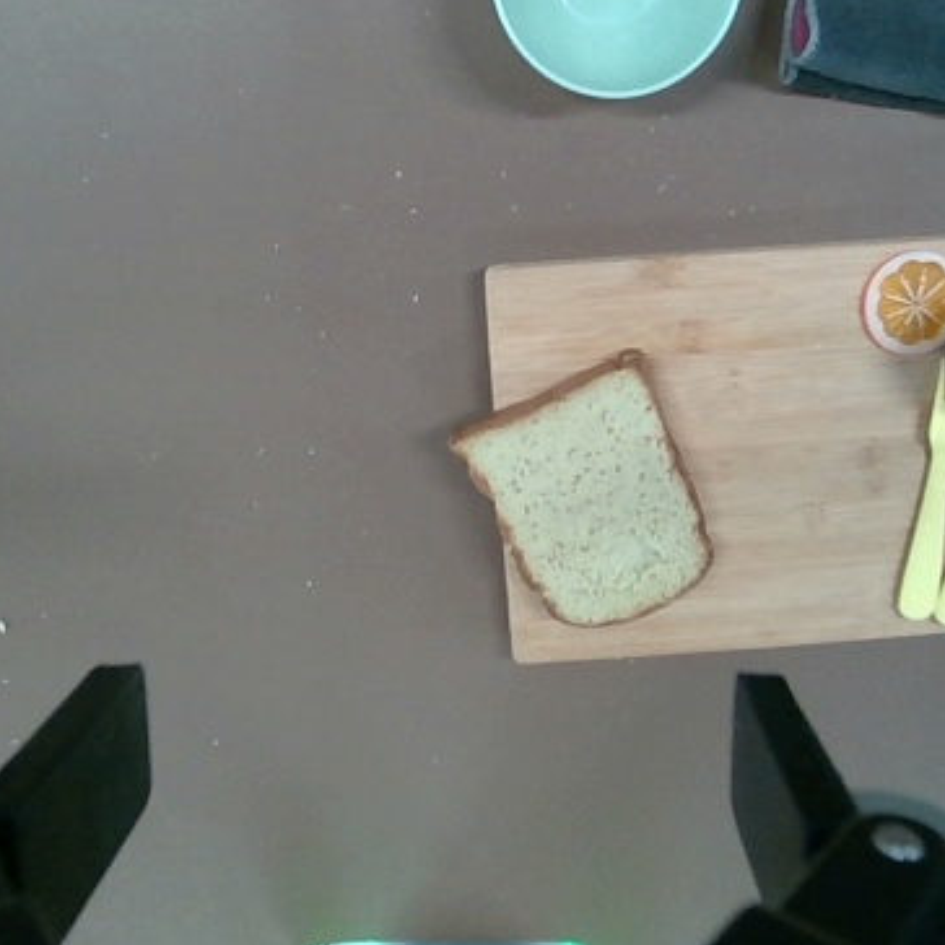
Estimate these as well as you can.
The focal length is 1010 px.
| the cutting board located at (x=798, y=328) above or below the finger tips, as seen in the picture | Above |
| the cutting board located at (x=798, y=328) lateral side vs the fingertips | Right |
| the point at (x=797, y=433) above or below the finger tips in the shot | Above |
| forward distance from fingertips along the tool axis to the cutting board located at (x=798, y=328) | 39.0cm |
